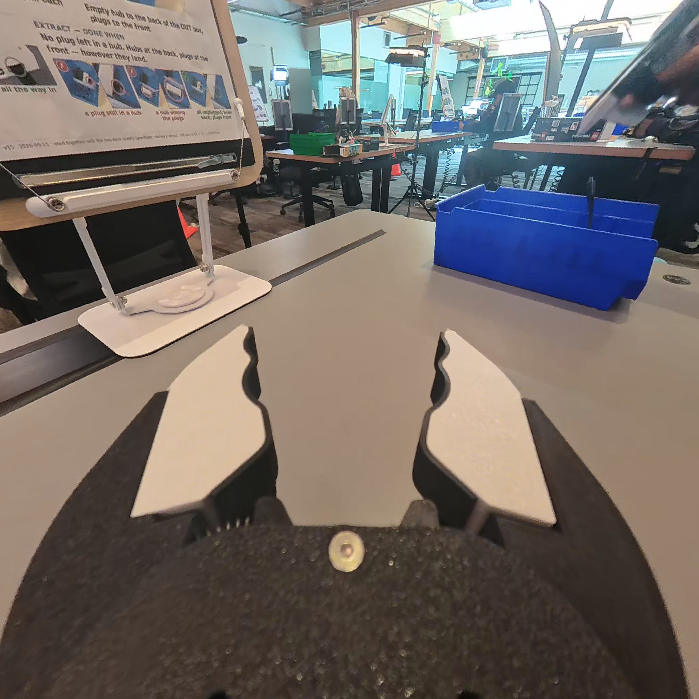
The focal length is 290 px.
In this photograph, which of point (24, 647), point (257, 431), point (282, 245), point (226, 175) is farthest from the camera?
point (282, 245)

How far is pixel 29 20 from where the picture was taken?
22.8 centimetres

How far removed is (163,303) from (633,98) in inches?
26.77

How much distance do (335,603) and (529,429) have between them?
2.45 inches

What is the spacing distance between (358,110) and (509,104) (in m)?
2.440

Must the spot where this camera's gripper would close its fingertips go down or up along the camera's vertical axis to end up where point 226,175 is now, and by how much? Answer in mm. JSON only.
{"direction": "up", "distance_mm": 208}

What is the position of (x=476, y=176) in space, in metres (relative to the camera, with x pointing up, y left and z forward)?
(2.097, -1.541, 3.552)

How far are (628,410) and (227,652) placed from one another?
1.181ft

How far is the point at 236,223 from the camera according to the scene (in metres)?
3.289

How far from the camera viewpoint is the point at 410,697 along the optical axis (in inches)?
1.43

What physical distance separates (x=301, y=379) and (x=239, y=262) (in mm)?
349

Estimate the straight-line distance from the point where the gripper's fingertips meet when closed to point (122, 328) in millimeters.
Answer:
370

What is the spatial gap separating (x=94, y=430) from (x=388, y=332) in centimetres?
31.1

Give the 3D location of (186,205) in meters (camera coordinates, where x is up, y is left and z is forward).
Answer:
(1.926, 2.179, 3.932)

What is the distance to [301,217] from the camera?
11.017ft

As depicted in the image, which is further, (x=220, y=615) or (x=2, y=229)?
(x=2, y=229)

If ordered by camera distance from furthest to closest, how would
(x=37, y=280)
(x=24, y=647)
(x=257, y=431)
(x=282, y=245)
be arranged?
1. (x=37, y=280)
2. (x=282, y=245)
3. (x=257, y=431)
4. (x=24, y=647)

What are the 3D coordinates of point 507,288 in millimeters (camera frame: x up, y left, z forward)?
(96, -249, 462)

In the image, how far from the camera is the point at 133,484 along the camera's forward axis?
0.062 m

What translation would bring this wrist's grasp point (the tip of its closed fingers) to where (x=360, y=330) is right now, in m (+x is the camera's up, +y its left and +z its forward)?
(0.014, -0.015, 0.233)

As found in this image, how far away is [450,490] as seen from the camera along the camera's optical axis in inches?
2.61

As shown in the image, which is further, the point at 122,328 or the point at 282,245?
the point at 282,245

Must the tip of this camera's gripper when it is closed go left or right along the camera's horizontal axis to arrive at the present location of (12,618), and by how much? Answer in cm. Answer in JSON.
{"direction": "left", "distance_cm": 5.1}

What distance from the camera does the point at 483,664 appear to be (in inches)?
1.52

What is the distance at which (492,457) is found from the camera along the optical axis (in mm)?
70

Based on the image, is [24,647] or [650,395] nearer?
[24,647]

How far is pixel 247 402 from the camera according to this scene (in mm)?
83
